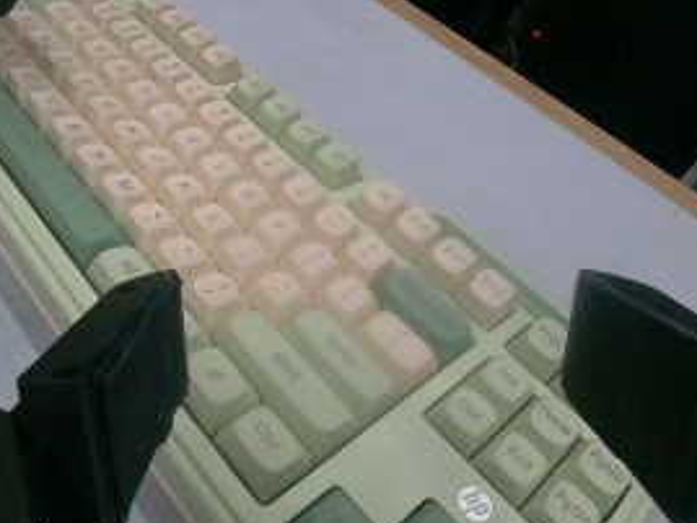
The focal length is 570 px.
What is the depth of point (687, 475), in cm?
7.3
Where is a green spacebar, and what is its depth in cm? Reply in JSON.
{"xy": [66, 205], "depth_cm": 18.7}
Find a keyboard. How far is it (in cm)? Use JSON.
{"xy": [382, 464], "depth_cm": 16.0}
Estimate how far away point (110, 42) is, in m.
0.266
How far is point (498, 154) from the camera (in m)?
0.367
